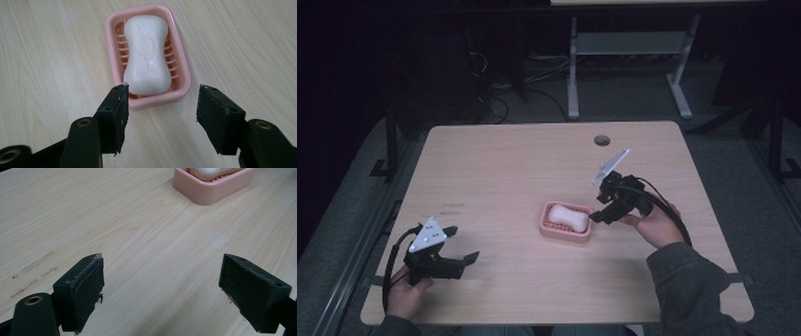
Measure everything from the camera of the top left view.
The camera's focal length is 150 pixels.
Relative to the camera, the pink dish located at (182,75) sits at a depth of 178 mm.
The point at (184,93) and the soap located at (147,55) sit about 58 mm from each other.
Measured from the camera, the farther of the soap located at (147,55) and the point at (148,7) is the point at (148,7).
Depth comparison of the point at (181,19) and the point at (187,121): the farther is the point at (181,19).
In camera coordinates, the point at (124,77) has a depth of 169 mm.
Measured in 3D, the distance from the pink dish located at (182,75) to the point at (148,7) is 96 mm.
